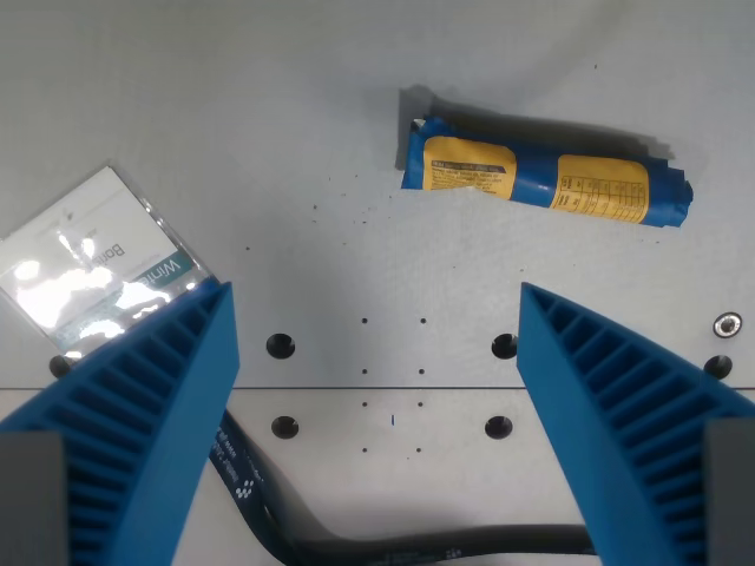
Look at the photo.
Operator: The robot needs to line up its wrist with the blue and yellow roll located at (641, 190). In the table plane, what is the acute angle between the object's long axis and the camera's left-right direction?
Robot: 8 deg
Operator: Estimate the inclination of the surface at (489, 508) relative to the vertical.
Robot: 90 deg
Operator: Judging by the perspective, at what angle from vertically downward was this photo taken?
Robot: 24 deg
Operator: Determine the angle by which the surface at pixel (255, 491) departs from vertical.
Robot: 48 deg
